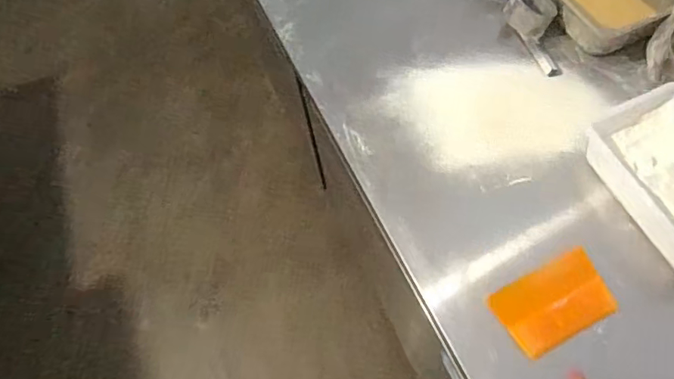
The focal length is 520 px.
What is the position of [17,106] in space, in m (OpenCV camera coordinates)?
(-1.140, -0.318, 2.097)

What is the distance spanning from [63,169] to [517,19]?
1.683m

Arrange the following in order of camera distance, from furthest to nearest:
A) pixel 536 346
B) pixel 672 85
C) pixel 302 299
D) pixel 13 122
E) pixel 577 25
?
pixel 13 122
pixel 302 299
pixel 577 25
pixel 672 85
pixel 536 346

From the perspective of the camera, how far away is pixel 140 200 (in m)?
2.027

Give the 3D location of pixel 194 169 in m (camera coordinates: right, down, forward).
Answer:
(-0.509, -0.086, 2.048)

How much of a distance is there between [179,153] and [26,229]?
1.714 ft

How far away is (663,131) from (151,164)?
5.809 feet

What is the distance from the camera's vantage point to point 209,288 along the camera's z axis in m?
1.777

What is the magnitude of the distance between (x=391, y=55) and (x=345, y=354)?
0.925m

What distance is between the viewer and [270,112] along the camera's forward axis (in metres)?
1.924

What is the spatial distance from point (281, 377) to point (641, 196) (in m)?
1.166

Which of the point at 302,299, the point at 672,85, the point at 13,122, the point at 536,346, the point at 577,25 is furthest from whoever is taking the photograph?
the point at 13,122

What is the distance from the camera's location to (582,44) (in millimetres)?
1019

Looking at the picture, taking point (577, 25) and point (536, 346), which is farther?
point (577, 25)

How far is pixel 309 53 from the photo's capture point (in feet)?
3.692

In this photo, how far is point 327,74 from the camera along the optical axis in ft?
3.561

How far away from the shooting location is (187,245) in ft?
6.206

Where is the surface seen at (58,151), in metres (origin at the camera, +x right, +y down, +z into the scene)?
(-0.979, -0.150, 2.064)

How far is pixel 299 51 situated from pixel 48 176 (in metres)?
1.296

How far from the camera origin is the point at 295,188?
186.6 cm

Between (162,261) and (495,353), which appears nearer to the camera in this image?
(495,353)

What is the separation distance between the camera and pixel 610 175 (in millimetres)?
867

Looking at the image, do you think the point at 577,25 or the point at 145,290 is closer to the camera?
the point at 577,25
